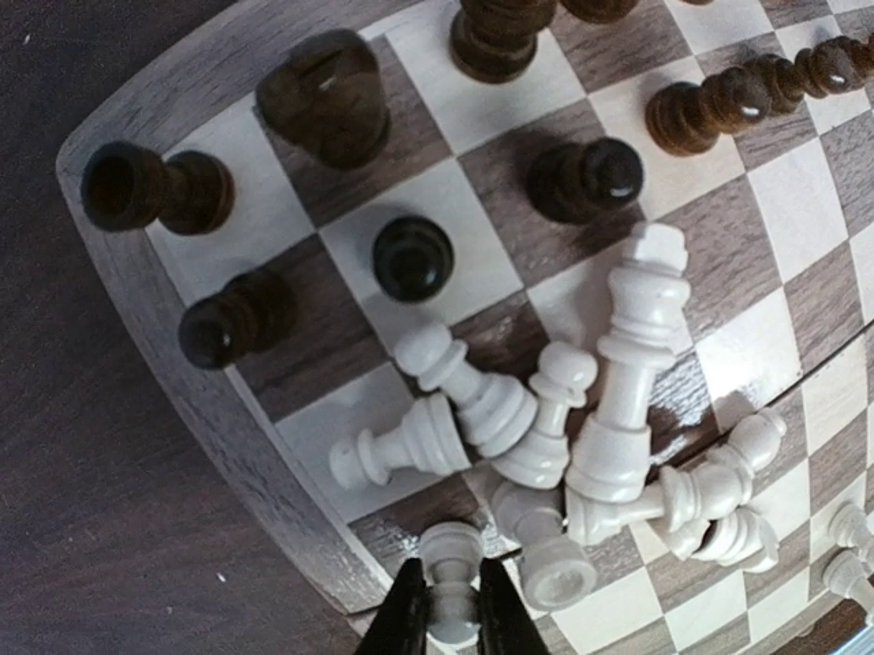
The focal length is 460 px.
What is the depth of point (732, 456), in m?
0.092
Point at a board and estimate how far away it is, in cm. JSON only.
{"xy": [772, 208], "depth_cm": 8.9}
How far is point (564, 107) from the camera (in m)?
0.082
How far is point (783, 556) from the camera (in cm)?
12.0
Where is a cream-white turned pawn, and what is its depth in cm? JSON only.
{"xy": [496, 408], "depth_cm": 8.1}
